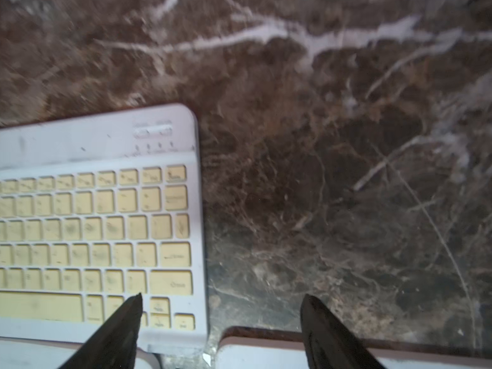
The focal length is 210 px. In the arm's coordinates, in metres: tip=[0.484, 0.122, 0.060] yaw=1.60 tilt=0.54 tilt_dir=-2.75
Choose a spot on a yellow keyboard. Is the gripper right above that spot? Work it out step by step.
Yellow keyboard: pixel (45, 243)
Spot straight below the gripper: (234, 273)
Gap right in the image ≈ -0.135 m
Gap up in the image ≈ 0.012 m
Image right, in the arm's axes = (cos(yaw), sin(yaw)) = (cos(1.60), sin(1.60)) = (-0.029, 1.000)
Image up, in the arm's axes = (-sin(yaw), cos(yaw)) = (-1.000, -0.029)
Move = gap right × image right + gap up × image up = -0.135 × (-0.029, 1.000) + 0.012 × (-1.000, -0.029) = (-0.008, -0.135) m
Target = tip + move = (0.484, 0.122) + (-0.008, -0.135) = (0.476, -0.013) m
Length of the move = √((-0.008)² + (-0.135)²) = 0.135 m
Lined up (within 0.02 m)? 0.135 ≥ 0.02, so no
